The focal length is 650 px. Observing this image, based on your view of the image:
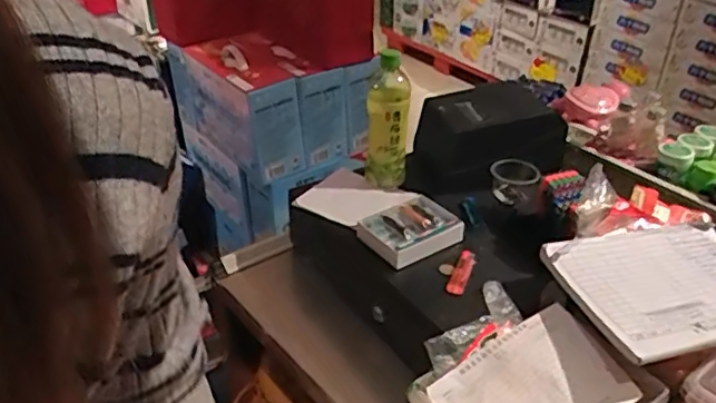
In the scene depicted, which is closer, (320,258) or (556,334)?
(556,334)

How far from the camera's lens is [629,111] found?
3.584 feet

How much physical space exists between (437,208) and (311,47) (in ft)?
1.965

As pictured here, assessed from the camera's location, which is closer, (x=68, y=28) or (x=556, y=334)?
(x=68, y=28)

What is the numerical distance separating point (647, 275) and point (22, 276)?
0.762m

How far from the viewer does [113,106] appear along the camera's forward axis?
25.1 centimetres

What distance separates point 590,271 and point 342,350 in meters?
0.380

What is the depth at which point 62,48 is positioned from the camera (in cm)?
23.9

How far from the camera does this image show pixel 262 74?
1360mm

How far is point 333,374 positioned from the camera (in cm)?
87.5

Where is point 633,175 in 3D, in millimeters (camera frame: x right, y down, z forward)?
(450, -43, 1063)

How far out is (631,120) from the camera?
109.8 cm

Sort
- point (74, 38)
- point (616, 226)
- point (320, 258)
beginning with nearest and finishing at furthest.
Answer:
point (74, 38)
point (616, 226)
point (320, 258)

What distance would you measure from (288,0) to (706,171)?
34.06 inches

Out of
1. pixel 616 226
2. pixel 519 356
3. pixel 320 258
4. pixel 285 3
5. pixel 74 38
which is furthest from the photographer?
pixel 285 3

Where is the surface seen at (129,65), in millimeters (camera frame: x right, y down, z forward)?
(-93, -55, 264)

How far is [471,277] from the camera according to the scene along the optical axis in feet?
2.761

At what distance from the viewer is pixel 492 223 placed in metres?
0.956

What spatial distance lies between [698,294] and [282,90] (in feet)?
2.793

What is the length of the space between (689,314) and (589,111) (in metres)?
0.567

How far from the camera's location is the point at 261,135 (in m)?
1.354

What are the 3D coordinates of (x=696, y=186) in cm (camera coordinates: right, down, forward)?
(52.7, -2.3, 101.3)

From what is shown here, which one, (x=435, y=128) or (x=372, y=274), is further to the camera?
(x=435, y=128)
